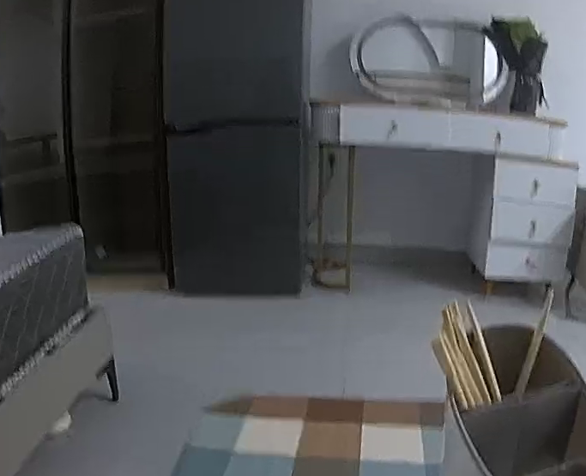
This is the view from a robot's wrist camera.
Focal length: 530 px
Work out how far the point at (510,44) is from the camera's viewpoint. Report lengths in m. ~1.998 m
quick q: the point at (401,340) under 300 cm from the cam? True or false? true
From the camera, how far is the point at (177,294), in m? ~2.001 m
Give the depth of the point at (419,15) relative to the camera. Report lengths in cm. ~214.0 cm
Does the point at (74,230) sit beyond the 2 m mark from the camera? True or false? false
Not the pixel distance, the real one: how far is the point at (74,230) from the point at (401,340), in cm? ~100.1 cm
